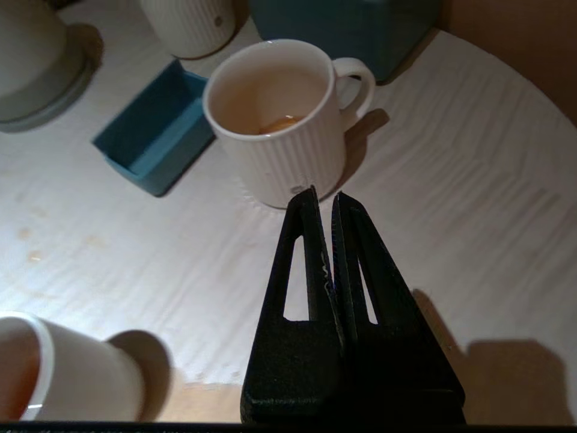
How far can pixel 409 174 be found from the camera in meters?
0.319

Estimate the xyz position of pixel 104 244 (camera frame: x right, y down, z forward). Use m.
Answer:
(-0.164, 0.025, 0.347)

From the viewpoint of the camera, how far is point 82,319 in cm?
31.6

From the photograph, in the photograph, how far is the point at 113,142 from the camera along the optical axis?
351mm

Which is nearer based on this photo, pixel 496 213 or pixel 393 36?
pixel 496 213

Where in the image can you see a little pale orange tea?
(280, 124)

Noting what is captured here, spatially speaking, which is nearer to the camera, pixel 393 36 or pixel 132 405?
pixel 132 405

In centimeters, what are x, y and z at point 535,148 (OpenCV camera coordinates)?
(20.1, -5.5, 30.7)

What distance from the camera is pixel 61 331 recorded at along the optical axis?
218mm

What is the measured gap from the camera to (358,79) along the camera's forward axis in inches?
14.43

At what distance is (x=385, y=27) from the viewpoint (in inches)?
12.39

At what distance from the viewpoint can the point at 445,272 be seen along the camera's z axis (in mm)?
274

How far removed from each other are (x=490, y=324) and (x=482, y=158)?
137 millimetres

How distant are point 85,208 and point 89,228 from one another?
0.085 ft

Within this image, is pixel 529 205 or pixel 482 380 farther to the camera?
pixel 529 205

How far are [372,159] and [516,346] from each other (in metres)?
0.177

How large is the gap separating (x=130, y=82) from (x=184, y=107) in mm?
104

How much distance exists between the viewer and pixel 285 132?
0.791ft
